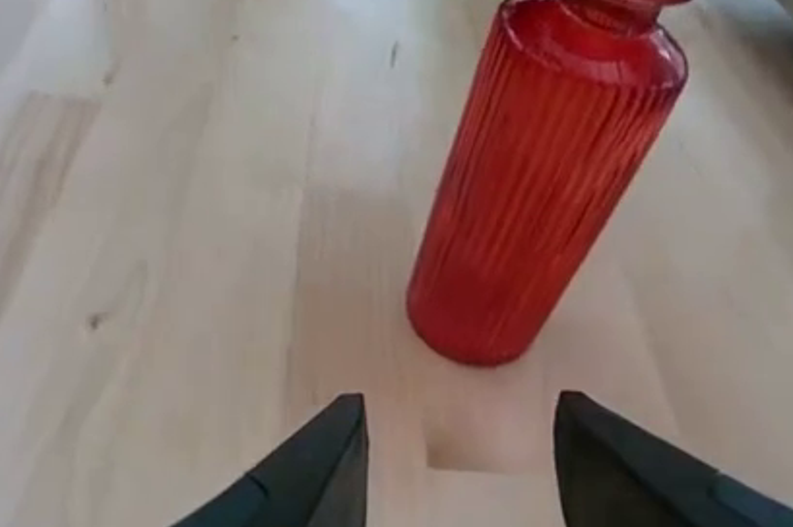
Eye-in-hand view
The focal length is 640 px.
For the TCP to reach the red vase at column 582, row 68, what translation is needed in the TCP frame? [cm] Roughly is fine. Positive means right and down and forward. (3, -6, 7)
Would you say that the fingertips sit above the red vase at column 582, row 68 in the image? no
